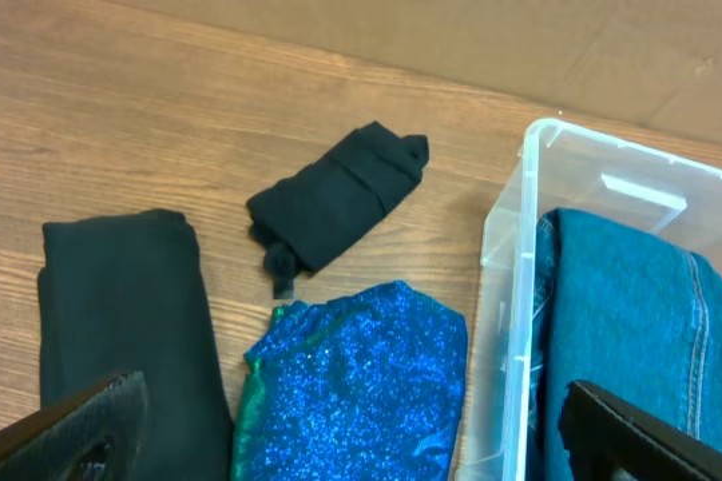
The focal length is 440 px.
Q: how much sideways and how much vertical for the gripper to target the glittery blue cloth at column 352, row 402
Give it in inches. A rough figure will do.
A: right by 0 in / down by 7 in
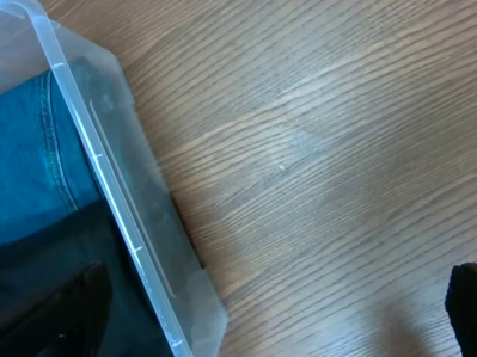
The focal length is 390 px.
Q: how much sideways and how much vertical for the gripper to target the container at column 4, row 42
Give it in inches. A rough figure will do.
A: left by 10 in / up by 0 in
